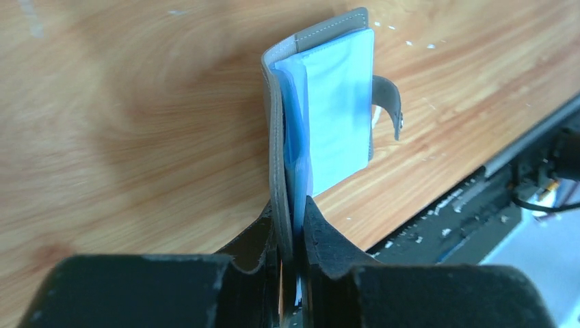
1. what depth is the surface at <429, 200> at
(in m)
0.277 m
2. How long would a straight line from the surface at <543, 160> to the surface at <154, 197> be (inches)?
17.6 in
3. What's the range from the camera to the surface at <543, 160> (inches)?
14.6 in
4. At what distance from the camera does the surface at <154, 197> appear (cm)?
15.1 cm
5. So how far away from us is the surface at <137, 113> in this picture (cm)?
13.9 cm
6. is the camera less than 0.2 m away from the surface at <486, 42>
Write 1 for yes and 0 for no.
0
